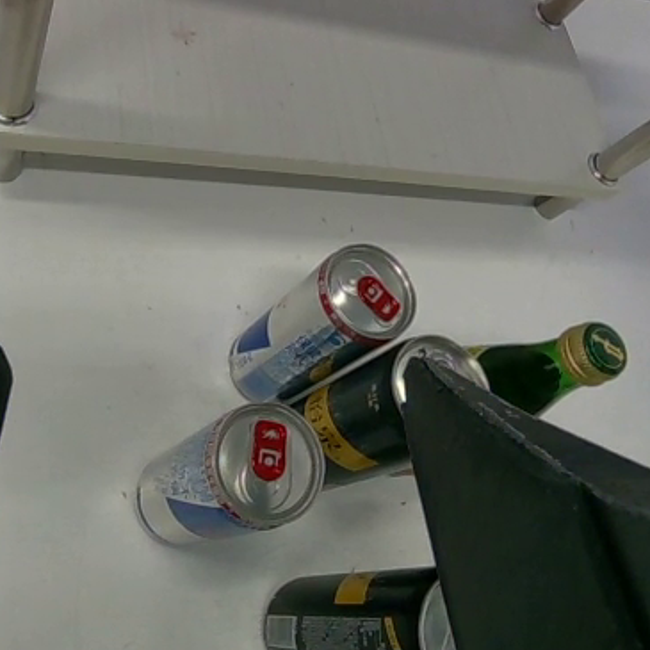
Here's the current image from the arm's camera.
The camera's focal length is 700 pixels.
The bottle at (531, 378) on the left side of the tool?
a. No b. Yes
a
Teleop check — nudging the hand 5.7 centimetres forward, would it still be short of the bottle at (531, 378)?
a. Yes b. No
a
